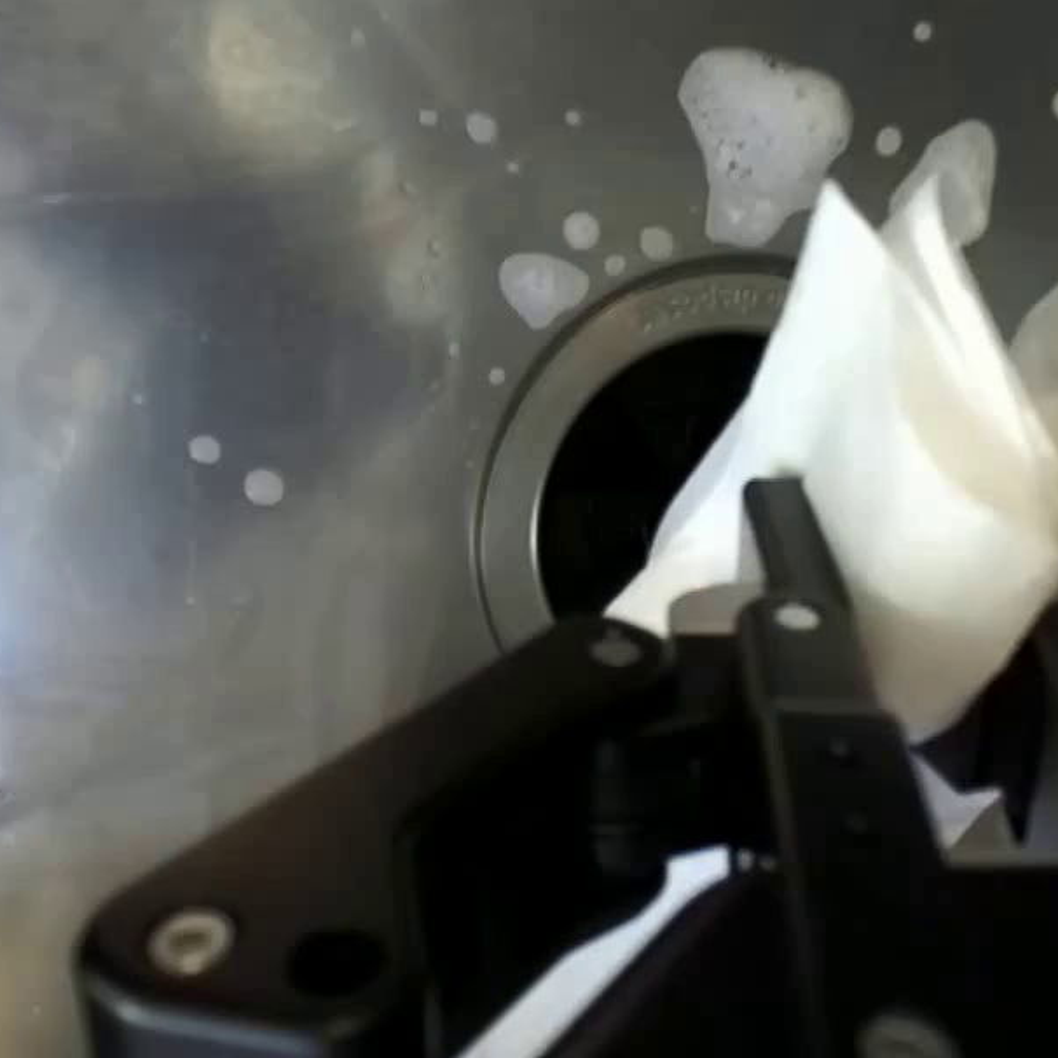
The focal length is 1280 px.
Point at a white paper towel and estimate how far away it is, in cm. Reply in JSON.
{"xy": [889, 414], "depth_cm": 14.1}
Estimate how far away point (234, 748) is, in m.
0.255
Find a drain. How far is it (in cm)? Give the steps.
Location: (624, 405)
Edges: (493, 625), (712, 260)
Size in the image = sqrt((712 - 493)^2 + (625 - 260)^2) = 426 px
Physical size: about 9.0 cm
Distance = focal length * physical size / size in the image = 1280 * 9.0 / 426 = 27.0 cm
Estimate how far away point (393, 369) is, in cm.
25.4
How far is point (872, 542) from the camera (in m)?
0.143
